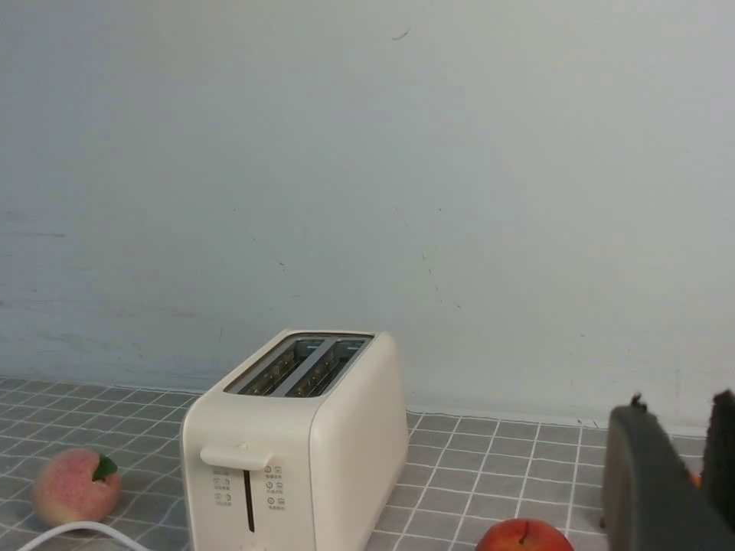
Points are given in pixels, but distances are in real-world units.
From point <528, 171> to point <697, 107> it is 17.7 centimeters.
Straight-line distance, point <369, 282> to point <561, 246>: 23.8 centimeters.
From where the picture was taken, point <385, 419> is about 64.6 centimeters away.
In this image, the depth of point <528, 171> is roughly 75.5 centimeters.
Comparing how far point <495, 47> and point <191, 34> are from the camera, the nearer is point <495, 47>.
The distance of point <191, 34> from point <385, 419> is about 51.7 centimeters.
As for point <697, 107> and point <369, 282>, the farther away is point <369, 282>.
